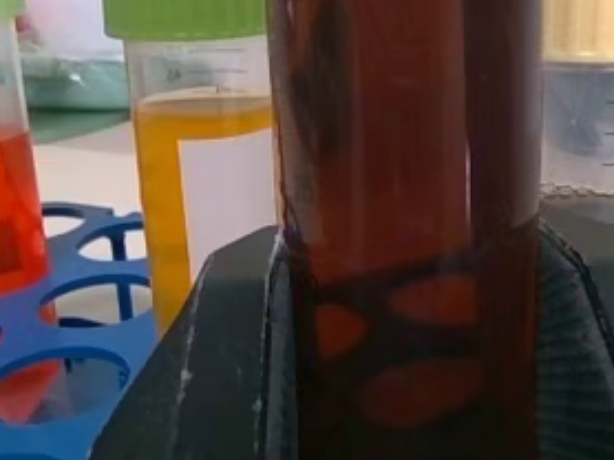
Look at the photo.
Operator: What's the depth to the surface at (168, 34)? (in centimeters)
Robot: 15.7
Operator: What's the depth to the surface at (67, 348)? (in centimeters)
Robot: 18.3
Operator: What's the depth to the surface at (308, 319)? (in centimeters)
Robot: 8.3
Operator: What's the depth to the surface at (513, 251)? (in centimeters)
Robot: 7.9
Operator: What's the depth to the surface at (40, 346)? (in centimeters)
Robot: 18.3
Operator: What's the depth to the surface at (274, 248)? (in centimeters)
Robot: 8.6
